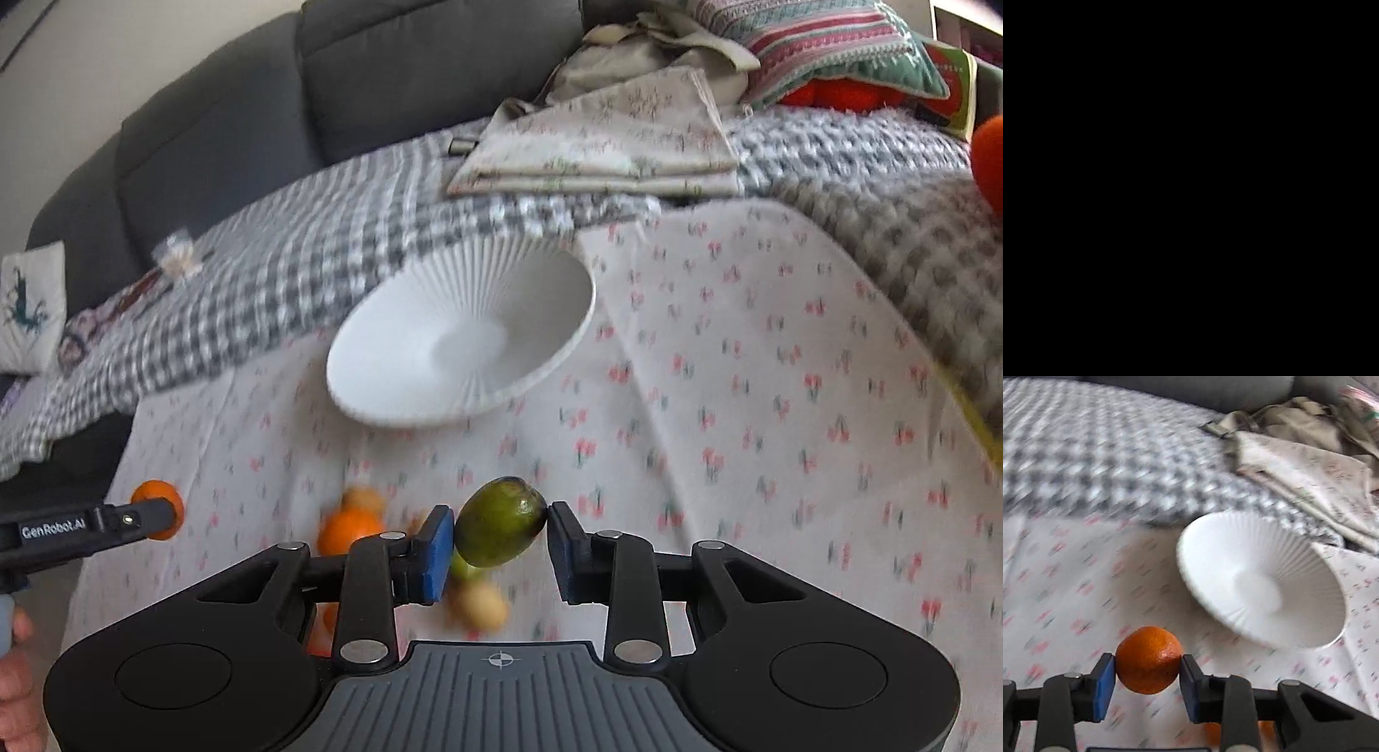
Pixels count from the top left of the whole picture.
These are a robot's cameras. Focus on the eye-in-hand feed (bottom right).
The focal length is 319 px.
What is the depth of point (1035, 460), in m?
0.377
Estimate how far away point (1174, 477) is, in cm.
42.0
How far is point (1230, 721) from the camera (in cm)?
7.4
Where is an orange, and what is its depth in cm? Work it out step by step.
Position in the image: (1148, 660)
Opposite edges: (1140, 693), (1155, 626)
Size in pixels = √((1155 - 1140)² + (693 - 626)²) = 69 px
Physical size ≈ 3.2 cm
Depth = focal length × physical size / size in pixels = 319 × 3.2 / 69 = 14.8 cm
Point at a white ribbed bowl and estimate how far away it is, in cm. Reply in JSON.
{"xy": [1262, 580], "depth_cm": 38.4}
